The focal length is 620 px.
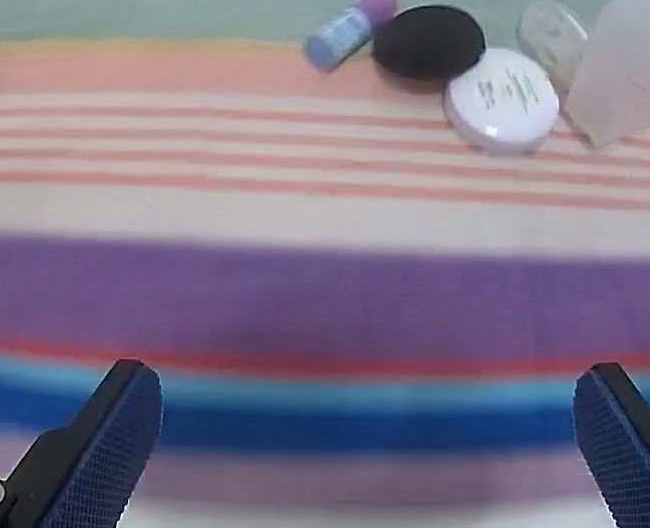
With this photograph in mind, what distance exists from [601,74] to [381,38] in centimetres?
10.8

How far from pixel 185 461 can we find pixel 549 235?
0.187 meters

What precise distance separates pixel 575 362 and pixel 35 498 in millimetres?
231

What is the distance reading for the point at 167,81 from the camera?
28.6 cm

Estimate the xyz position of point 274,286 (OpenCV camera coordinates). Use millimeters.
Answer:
(-21, 9, 256)

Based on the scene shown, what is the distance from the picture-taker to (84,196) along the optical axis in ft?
0.866

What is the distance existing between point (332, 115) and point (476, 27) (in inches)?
3.27

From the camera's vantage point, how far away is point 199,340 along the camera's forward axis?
0.247 meters

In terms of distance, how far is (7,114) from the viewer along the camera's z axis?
276 mm

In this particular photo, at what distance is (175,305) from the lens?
251mm

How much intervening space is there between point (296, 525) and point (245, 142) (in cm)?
16.8

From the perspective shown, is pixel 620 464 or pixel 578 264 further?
pixel 578 264

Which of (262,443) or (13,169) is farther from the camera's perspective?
(13,169)

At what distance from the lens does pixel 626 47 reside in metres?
0.233

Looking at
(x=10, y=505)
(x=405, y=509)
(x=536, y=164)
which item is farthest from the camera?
(x=536, y=164)

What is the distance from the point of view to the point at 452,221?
10.62 inches

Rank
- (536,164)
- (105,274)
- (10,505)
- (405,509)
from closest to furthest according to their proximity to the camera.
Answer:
(10,505) < (405,509) < (105,274) < (536,164)

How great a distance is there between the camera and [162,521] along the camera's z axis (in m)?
0.223

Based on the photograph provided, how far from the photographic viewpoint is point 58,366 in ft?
0.784

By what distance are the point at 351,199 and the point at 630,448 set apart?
0.645 ft

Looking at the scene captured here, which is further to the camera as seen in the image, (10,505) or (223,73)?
(223,73)

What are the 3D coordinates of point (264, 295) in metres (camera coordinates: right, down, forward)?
(-0.025, 0.013, 0.255)

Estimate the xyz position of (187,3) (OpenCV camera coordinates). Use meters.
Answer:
(-0.075, -0.138, 0.303)
